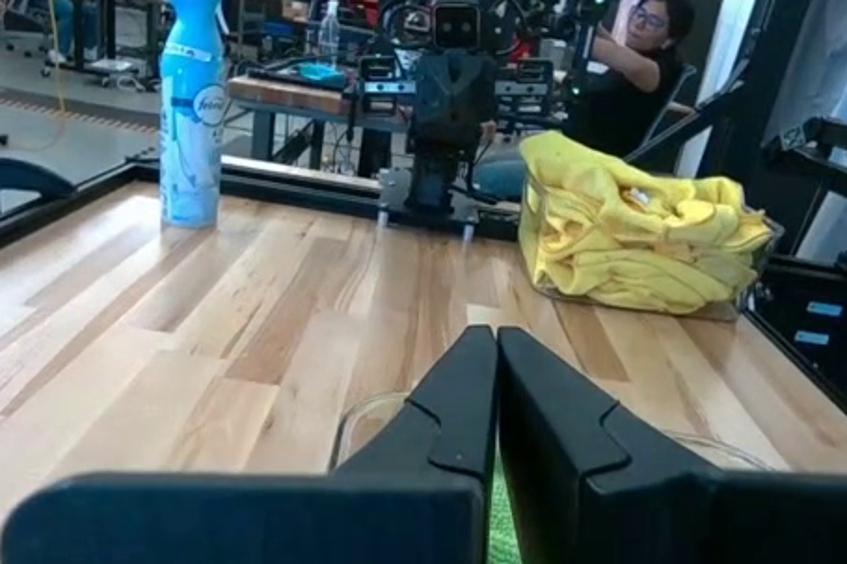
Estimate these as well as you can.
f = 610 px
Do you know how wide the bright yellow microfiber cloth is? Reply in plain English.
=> Somewhere near 13.7 centimeters.
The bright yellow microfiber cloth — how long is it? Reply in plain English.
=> That's around 24.1 centimeters.
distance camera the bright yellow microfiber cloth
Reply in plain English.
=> 60.2 centimeters, roughly.
